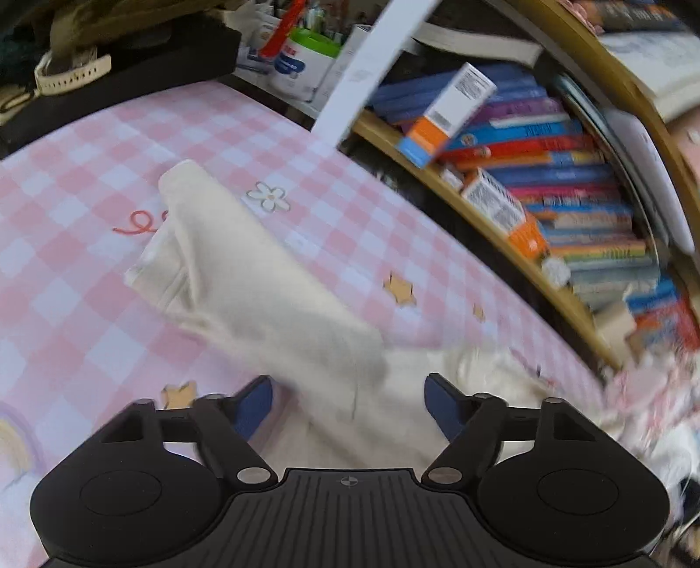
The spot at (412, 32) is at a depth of 0.27m.
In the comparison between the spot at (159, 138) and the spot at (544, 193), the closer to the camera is the spot at (159, 138).
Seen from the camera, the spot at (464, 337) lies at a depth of 0.30m.
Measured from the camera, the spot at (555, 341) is 0.42m away.
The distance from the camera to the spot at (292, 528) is 0.05m.
